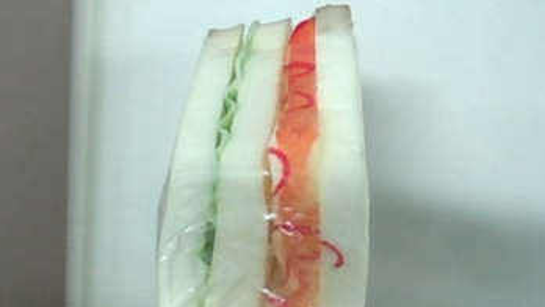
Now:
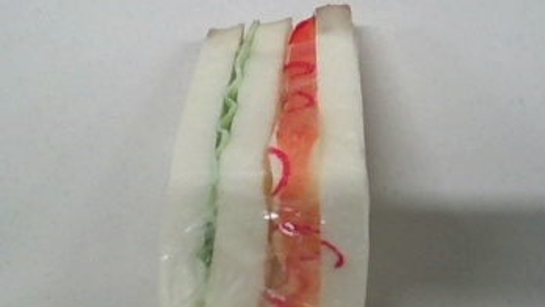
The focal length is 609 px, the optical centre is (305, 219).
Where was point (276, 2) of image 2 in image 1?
[489, 117]
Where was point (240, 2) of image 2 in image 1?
[462, 113]
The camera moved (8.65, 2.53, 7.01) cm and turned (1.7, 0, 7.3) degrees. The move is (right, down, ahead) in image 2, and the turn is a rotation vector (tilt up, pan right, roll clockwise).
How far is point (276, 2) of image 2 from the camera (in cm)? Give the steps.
Match in image 1: (489, 117)
Lens distortion: small
Corrected for the turn = (489, 117) rotated by (-1.7, 0, -7.3) degrees = (475, 113)
Disparity in x = 475 - 276 = 199 px
Pixels from centre = 475 - 305 = 170 px
Depth = (focal length * move right - pixels from centre * move ahead) / disparity = (609 * 8.65 - 170 * 7.01) / 199 = (5267.85 - 1191.7) / 199 = 4076.15 / 199 = 20.5 cm
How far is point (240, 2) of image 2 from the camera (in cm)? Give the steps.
Match in image 1: (462, 113)
Lens distortion: small
Corrected for the turn = (462, 113) rotated by (-1.7, 0, -7.3) degrees = (448, 113)
Disparity in x = 448 - 240 = 208 px
Pixels from centre = 448 - 305 = 143 px
Depth = (focal length * move right - pixels from centre * move ahead) / disparity = (609 * 8.65 - 143 * 7.01) / 208 = (5267.85 - 1002.43) / 208 = 4265.42 / 208 = 20.5 cm
